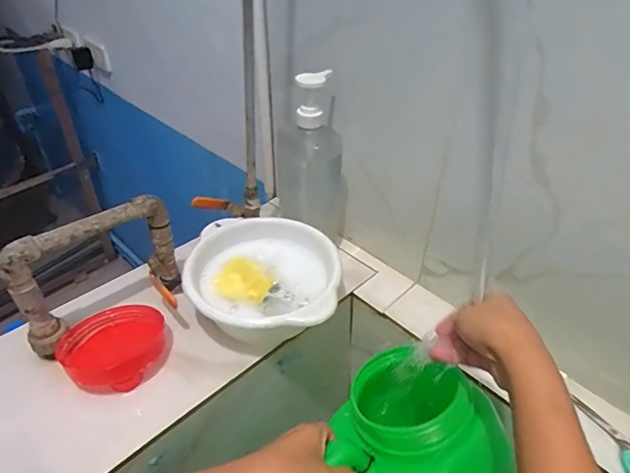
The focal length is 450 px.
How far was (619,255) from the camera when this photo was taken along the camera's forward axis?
0.444m

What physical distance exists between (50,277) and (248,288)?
1.458 meters

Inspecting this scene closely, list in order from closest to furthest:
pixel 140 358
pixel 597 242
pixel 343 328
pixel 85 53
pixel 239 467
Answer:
pixel 239 467, pixel 597 242, pixel 140 358, pixel 343 328, pixel 85 53

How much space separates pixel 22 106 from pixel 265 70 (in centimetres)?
143.8

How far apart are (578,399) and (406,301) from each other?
239 millimetres

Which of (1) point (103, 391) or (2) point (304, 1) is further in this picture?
(2) point (304, 1)

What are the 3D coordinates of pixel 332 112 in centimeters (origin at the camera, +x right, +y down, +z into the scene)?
(2.5, -17.9, 64.9)

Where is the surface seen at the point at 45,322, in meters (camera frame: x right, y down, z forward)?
(-0.322, 0.102, 0.536)

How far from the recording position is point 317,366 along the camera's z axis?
2.219 feet

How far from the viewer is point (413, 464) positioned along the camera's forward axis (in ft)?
1.336

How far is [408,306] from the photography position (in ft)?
2.146

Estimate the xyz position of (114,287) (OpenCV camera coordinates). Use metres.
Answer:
(-0.297, 0.076, 0.666)

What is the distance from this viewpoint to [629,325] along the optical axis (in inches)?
19.42

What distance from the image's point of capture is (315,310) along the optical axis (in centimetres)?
53.2

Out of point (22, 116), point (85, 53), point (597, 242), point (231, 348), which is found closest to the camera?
point (597, 242)

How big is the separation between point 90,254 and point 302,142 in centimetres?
148.8

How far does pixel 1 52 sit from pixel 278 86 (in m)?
1.036

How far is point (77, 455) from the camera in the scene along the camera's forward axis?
0.487m

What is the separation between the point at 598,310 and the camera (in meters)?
0.517

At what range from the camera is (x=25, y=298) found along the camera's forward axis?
508 mm

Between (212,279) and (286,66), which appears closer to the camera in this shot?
(212,279)

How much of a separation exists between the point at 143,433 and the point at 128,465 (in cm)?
3.3

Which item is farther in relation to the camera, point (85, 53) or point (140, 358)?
point (85, 53)
